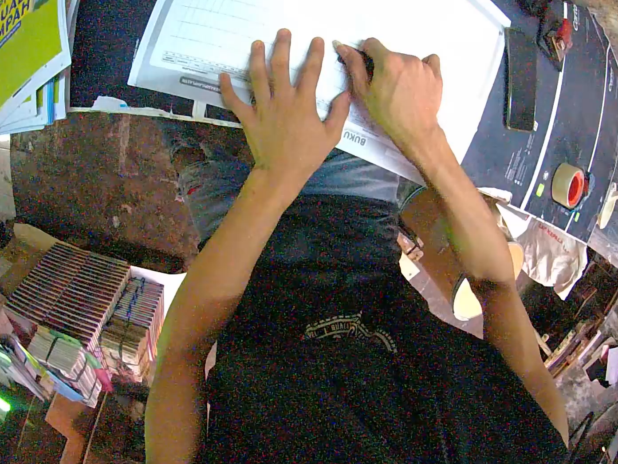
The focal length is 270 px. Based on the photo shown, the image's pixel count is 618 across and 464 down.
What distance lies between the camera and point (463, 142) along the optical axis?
0.323 m

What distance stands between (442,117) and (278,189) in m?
0.238

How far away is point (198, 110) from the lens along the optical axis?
262mm

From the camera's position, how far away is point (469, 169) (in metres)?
0.353

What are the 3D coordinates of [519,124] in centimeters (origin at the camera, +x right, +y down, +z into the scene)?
(34.7, -17.1, 31.9)

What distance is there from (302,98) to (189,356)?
1.109ft

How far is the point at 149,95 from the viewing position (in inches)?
9.55

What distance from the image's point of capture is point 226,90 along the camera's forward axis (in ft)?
0.832

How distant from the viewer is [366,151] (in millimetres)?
315

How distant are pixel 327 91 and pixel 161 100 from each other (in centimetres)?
19.0

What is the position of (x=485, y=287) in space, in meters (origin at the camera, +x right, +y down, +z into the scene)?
(0.235, 0.076, 0.300)

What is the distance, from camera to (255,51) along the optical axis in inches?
9.21

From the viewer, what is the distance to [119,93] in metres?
0.231

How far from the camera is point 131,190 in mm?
1049

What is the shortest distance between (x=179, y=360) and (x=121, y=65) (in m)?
0.383

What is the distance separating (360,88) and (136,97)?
253 millimetres

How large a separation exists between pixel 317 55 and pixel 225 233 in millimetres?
214

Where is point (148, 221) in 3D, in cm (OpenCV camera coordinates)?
(-75.9, -4.3, 112.4)
